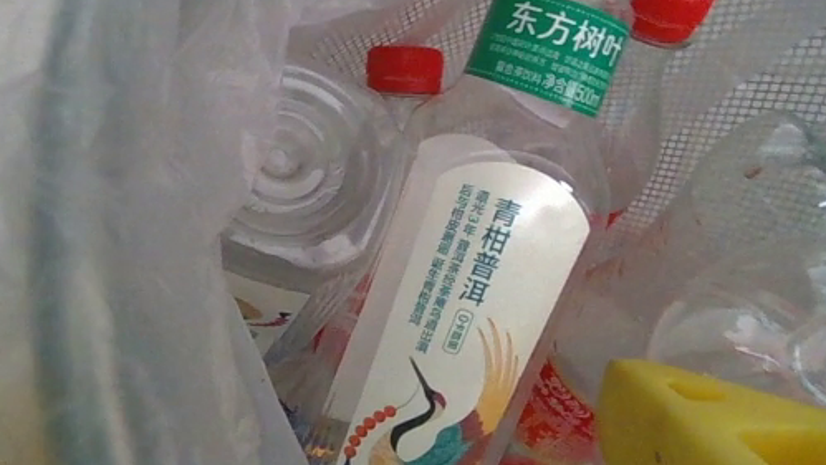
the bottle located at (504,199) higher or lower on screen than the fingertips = higher
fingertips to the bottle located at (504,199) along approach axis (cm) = 7
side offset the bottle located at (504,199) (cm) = right 4
